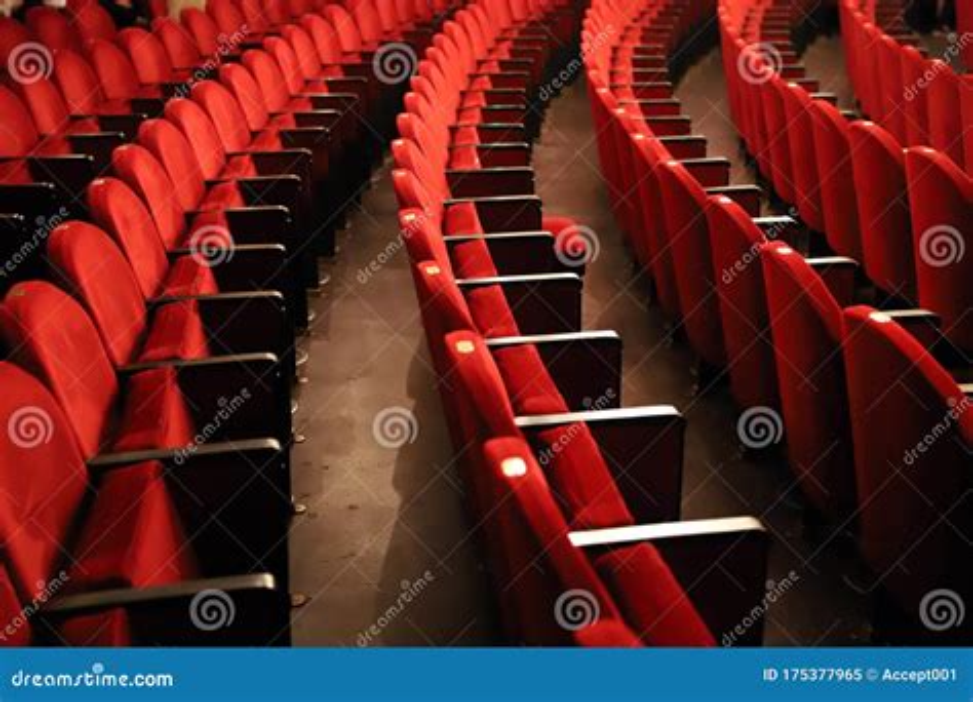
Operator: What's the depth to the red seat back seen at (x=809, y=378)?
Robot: 4.04 m
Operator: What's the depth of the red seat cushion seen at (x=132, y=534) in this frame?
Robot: 3.65 m
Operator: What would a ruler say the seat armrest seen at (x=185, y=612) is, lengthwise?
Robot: 0.50 m
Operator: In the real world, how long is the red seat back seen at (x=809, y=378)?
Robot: 0.65 m
